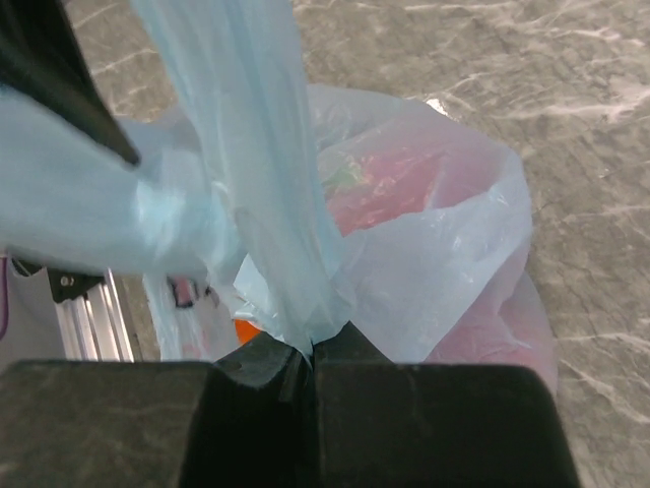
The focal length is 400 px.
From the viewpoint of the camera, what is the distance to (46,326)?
44.6 centimetres

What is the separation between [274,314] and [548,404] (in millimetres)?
73

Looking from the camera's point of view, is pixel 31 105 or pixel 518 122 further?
pixel 518 122

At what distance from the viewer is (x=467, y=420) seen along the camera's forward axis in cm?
3.1

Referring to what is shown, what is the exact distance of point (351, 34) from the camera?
1.117 feet

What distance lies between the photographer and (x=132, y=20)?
0.457 metres

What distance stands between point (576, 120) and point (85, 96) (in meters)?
0.283

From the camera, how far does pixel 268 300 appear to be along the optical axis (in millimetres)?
98

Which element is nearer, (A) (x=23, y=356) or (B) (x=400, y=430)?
(B) (x=400, y=430)

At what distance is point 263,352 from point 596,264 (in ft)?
0.815

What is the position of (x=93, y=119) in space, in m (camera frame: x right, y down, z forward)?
(-0.068, -0.035, 0.112)

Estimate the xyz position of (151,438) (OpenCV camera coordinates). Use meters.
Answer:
(-0.014, 0.015, 0.030)

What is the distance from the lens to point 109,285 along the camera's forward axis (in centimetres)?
41.7

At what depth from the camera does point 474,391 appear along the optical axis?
0.106 ft

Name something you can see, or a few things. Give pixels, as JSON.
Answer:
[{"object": "fake fruits", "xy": [391, 188]}]

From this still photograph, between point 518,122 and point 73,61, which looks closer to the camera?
point 73,61

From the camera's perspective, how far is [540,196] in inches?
10.58
